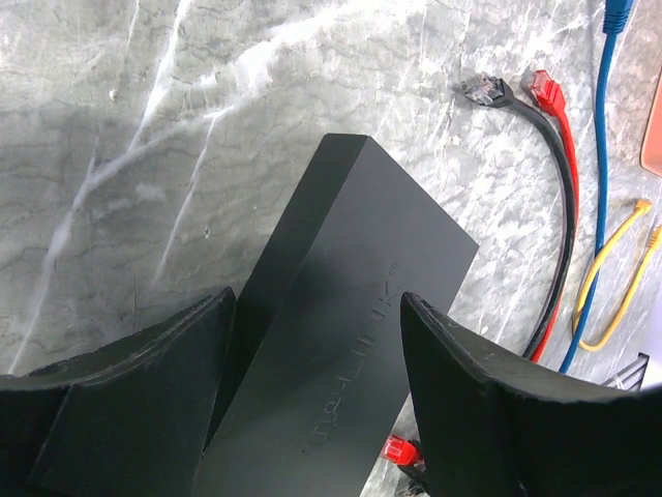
the red plug at pixel (398,450) depth from viewpoint - 8.8in
lateral correction for the red plug at pixel (398,450) - right
